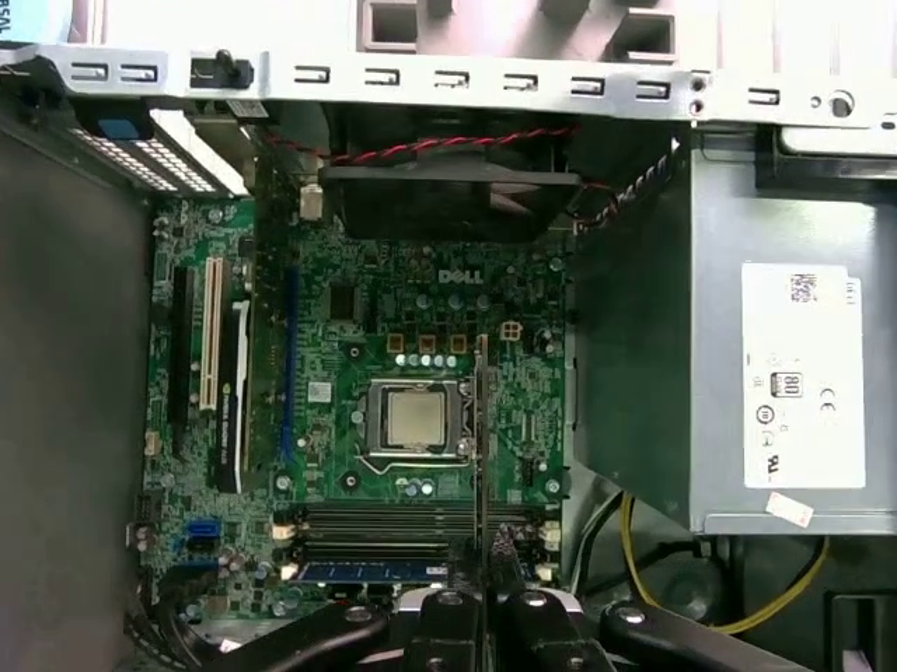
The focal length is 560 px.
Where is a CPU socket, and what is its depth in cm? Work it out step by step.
Position in the image: (418, 420)
Edge pixels: (415, 380), (415, 462)
Apparent size = 462 - 380 = 82 px
Physical size ≈ 4.8 cm
Distance = focal length × physical size / apparent size = 560 × 4.8 / 82 = 32.8 cm
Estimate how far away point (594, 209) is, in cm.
29.2
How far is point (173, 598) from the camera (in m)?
0.273
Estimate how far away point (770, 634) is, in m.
0.291
